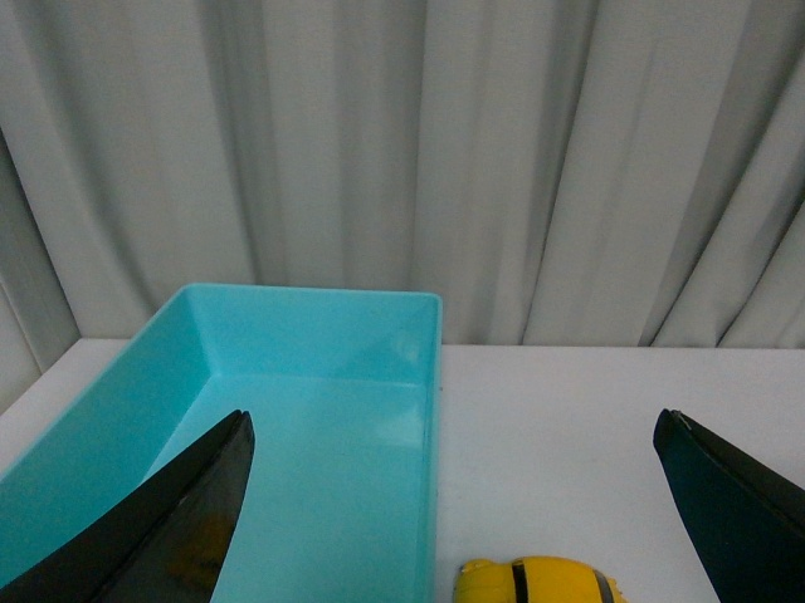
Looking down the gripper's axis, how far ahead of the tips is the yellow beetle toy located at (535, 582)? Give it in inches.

Approx. 3.6 in.

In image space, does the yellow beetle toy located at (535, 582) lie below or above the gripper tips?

The yellow beetle toy located at (535, 582) appears below the gripper tips in the image.

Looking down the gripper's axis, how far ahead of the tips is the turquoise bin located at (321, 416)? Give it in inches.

Approx. 10.7 in.

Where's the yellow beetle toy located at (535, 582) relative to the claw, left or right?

Right, that's it.

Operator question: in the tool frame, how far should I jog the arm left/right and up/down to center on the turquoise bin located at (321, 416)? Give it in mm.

You'd move 82 mm left and 246 mm down.

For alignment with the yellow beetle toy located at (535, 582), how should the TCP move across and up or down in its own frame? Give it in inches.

Shift 2.6 in right and 8.2 in down.

